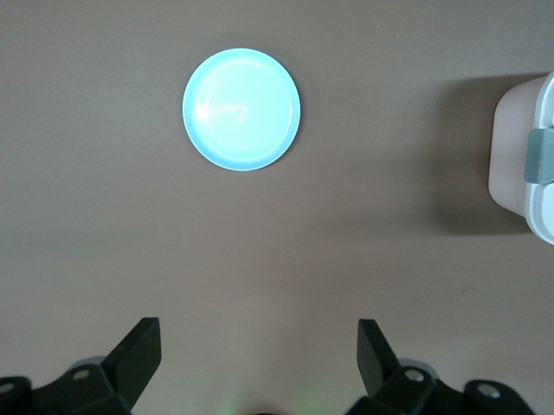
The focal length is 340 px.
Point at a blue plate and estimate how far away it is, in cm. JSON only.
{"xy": [241, 101], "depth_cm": 53.0}
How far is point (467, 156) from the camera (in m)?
0.547
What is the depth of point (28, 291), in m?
0.633
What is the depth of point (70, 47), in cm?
52.6
